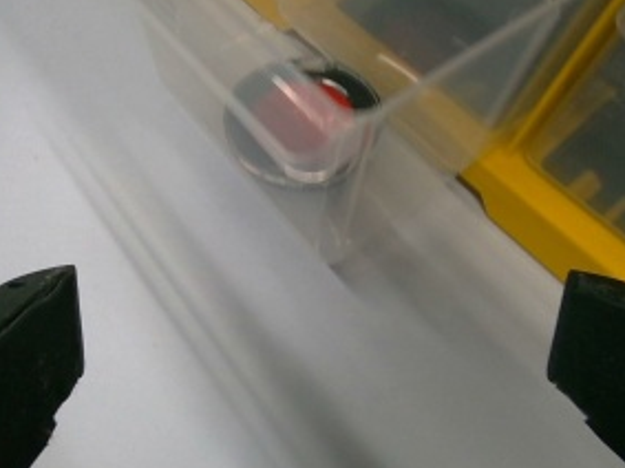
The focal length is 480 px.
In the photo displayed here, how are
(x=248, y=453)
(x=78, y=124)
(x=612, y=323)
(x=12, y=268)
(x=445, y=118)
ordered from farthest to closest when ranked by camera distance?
(x=78, y=124) > (x=12, y=268) > (x=248, y=453) > (x=445, y=118) > (x=612, y=323)

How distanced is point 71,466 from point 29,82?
186 mm

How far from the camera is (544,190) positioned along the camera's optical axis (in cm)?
19.6

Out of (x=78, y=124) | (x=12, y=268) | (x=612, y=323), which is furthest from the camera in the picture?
(x=78, y=124)

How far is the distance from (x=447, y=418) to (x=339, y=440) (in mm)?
40

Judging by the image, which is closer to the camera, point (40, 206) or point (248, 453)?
point (248, 453)

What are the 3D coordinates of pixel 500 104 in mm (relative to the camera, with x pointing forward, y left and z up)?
(164, -61, 42)

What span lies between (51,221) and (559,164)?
20.7cm

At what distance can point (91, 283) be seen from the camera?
0.186m

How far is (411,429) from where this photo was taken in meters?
0.172

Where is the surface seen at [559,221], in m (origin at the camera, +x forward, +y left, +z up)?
(0.189, -0.092, 0.004)

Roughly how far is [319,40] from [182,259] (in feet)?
0.432

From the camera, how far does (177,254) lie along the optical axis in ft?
0.639

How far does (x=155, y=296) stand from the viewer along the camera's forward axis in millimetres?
186

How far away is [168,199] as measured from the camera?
8.14 inches

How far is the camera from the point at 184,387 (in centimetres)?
17.1

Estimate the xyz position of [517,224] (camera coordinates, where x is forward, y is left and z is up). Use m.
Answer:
(0.203, -0.082, 0.004)

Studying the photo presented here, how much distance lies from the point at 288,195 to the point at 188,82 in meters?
0.071

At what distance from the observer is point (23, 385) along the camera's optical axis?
0.065m

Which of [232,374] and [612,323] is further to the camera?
[232,374]

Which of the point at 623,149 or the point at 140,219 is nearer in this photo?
the point at 623,149

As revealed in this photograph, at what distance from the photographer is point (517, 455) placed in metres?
0.171

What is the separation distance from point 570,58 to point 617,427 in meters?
0.124
